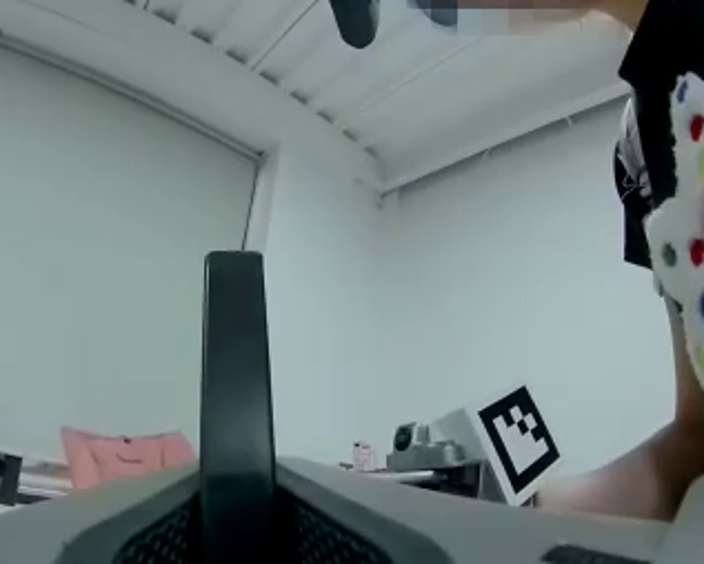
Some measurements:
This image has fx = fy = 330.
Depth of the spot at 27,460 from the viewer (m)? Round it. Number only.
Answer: 0.85
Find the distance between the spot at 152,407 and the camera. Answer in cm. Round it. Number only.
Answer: 129
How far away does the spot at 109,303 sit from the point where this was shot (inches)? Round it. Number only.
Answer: 48
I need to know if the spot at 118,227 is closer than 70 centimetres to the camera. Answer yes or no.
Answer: No
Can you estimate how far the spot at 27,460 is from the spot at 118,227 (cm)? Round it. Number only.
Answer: 116
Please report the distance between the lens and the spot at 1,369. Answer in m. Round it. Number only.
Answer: 0.82
